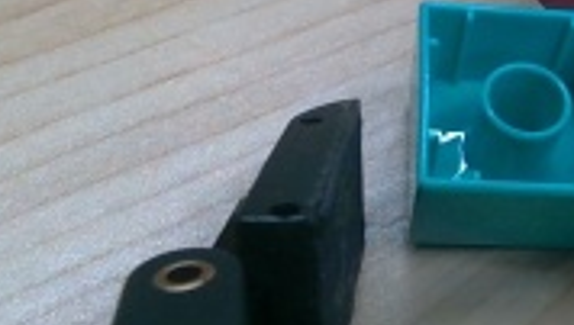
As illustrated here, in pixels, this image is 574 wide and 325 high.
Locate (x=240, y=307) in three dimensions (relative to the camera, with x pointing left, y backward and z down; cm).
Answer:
(0.4, -6.5, 1.3)

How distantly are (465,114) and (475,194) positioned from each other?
0.018 metres

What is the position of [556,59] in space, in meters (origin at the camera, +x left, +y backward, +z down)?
(-0.037, -0.092, -0.014)

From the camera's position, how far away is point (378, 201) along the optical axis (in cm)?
11.2

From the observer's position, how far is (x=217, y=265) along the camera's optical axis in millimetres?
71

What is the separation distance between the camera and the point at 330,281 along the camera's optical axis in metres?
0.076

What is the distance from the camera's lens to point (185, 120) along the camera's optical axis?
0.404ft

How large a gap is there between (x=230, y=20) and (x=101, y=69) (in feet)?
0.078

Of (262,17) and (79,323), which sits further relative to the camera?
(262,17)

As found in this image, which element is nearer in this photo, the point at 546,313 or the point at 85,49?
the point at 546,313

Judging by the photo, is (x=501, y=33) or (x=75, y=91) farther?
(x=75, y=91)

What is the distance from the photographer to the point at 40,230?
0.378ft

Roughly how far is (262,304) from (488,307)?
0.146 feet

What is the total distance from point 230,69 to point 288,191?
2.21 inches

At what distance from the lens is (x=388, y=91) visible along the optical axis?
12.3 centimetres

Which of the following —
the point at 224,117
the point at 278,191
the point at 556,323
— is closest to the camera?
the point at 278,191

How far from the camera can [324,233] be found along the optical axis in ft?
0.240

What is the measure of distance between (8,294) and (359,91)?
0.203 feet

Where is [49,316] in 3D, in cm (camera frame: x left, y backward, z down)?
(3.2, -10.9, 2.2)

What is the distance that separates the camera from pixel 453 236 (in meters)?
0.103

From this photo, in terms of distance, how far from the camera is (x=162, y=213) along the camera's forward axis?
4.53 inches

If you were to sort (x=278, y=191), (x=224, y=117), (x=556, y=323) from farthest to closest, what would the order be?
1. (x=224, y=117)
2. (x=556, y=323)
3. (x=278, y=191)

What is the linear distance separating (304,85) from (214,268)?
60 millimetres
